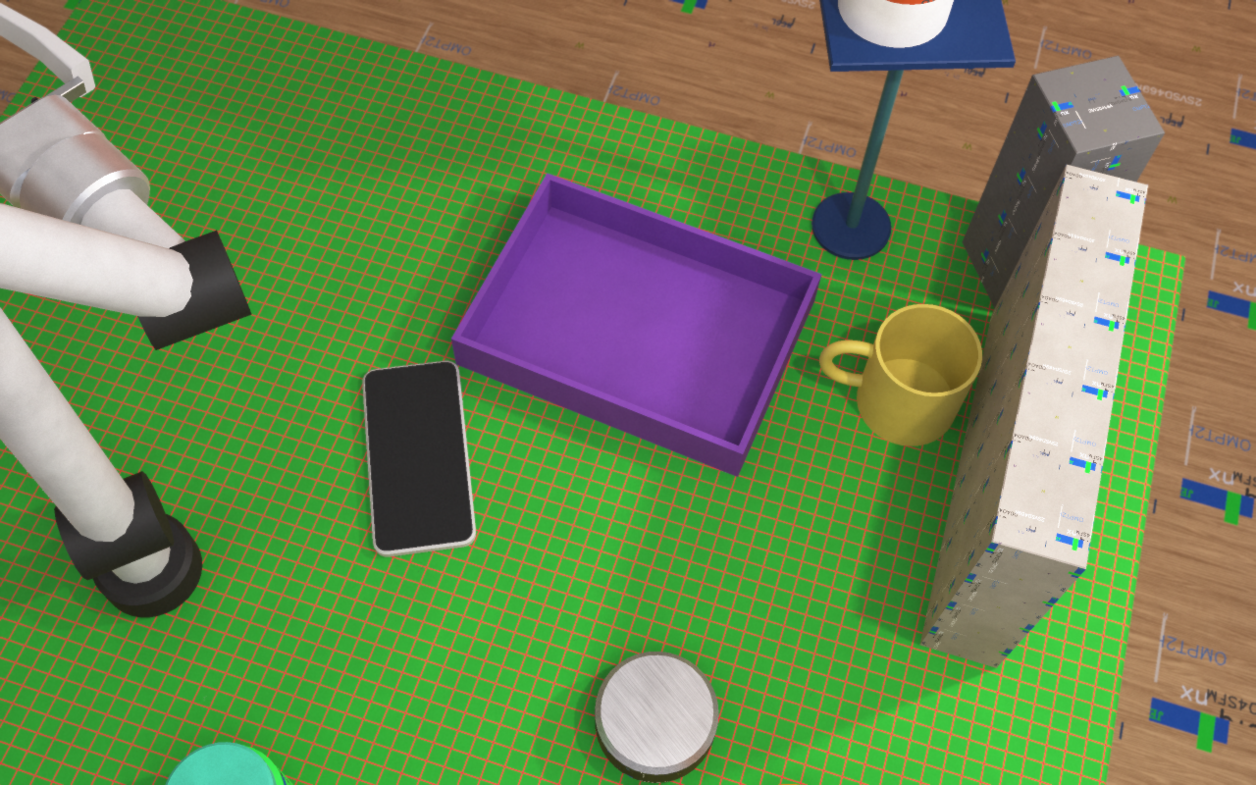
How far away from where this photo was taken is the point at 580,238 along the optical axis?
3.744 ft

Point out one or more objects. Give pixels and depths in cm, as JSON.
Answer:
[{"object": "tray", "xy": [638, 322], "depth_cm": 110.4}, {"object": "phone", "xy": [417, 459], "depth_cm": 103.6}]

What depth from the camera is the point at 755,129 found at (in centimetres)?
240.3

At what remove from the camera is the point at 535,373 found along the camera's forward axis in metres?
1.039

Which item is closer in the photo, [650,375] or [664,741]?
[664,741]

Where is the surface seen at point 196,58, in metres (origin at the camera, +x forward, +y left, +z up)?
(1.229, 0.392, 0.304)

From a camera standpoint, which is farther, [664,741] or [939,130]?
[939,130]

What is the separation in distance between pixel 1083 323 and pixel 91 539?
2.176ft

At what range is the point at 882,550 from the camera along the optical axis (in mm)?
1018

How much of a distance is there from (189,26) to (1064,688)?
946 mm

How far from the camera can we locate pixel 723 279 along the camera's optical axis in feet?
3.691

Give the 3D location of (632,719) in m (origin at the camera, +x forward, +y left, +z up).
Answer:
(0.919, -0.003, -0.223)

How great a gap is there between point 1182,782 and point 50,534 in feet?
5.075

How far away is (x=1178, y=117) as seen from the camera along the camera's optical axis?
2.435 metres

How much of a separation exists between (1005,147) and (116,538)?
0.701 m

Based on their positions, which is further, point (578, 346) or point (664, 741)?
point (578, 346)

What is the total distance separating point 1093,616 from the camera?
99.7 cm

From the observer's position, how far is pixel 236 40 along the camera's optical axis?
1.240 m
